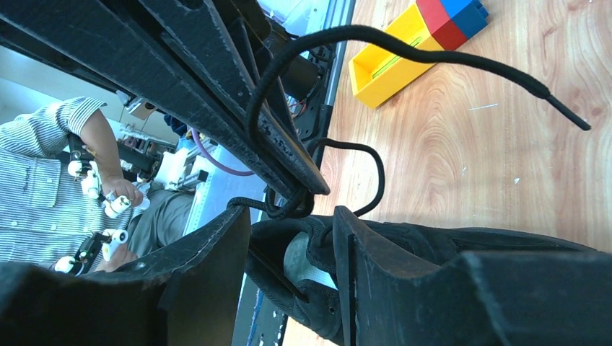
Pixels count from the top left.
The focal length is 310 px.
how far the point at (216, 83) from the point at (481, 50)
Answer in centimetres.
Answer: 26.7
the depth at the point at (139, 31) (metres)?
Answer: 0.087
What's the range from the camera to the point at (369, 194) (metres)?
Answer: 0.324
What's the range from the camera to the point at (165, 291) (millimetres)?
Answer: 60
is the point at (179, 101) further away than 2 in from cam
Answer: Yep.
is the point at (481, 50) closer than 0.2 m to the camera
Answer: Nope.
